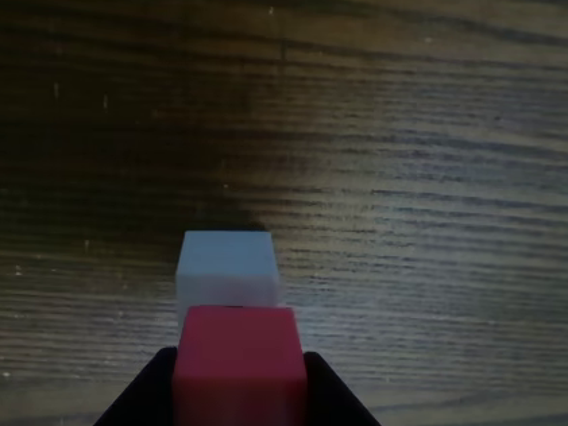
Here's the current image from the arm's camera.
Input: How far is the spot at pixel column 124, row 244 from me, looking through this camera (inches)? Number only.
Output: 5
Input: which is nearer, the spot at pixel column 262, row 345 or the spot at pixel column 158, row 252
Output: spot at pixel column 262, row 345
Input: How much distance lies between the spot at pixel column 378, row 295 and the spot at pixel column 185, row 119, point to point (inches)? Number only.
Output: 3
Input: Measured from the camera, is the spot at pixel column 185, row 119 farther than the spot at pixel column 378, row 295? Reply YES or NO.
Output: NO
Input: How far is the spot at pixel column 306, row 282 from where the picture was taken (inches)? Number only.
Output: 6
